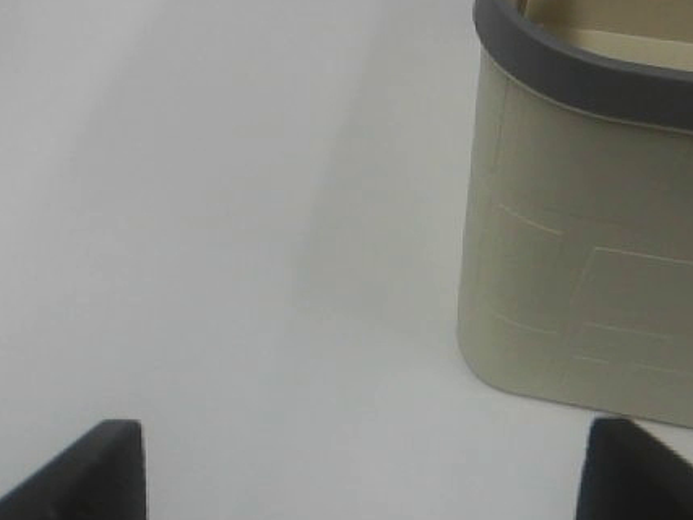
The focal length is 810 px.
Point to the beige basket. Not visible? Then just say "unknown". (622,278)
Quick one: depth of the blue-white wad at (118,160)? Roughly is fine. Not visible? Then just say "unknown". unknown
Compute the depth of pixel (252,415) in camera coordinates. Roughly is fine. 39 cm.
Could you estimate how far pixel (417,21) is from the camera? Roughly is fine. 59 cm.
